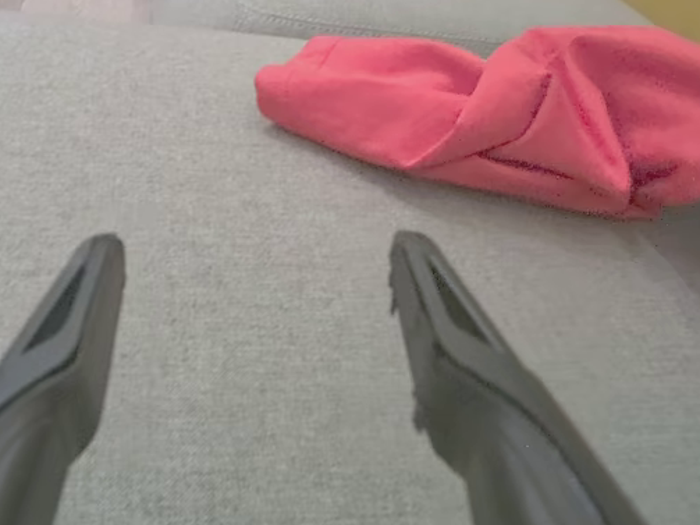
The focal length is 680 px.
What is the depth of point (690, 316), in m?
0.258
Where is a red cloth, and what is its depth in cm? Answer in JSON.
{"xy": [621, 123], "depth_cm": 28.7}
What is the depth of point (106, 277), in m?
0.094
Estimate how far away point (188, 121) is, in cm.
31.3
